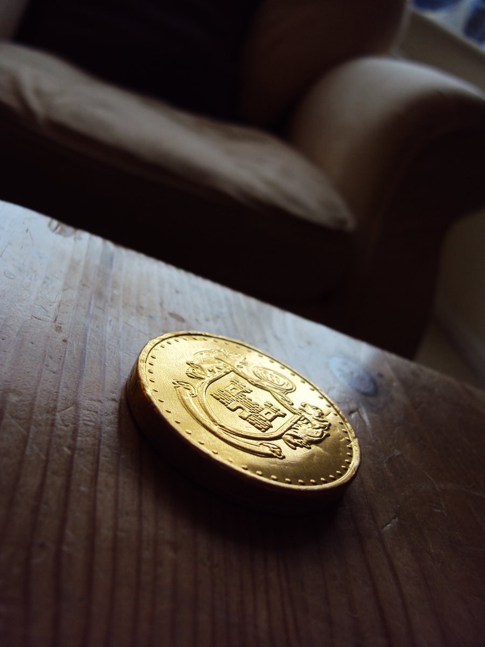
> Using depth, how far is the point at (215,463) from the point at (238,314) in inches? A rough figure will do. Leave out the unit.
2
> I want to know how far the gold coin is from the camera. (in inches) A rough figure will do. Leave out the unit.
5
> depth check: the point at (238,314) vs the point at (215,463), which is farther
point at (238,314)
